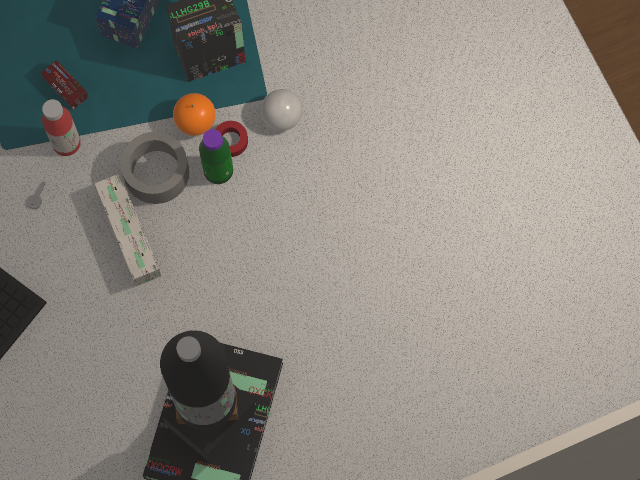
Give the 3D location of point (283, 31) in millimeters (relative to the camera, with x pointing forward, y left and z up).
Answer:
(2743, 60, 344)

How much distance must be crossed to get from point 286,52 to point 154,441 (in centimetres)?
68.1

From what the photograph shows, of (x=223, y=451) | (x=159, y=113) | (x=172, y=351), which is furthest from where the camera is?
(x=159, y=113)

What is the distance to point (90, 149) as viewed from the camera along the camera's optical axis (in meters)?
2.68

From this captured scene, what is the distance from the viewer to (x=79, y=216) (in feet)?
8.68

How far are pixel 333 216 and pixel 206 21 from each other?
0.37 meters

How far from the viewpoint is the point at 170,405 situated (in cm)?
252.2

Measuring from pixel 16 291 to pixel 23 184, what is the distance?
0.601 feet

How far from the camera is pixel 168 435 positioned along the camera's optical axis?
2508mm

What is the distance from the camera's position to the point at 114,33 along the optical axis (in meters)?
2.71

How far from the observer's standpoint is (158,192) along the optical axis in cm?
260.6

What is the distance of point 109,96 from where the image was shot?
2.71 metres

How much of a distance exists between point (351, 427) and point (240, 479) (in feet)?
0.62

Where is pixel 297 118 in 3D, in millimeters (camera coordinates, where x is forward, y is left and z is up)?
(2648, 36, 194)

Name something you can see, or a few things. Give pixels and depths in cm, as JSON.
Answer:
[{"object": "bottle", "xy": [198, 379], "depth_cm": 216.5}]

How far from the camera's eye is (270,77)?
2.72m

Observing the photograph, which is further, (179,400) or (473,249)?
(473,249)
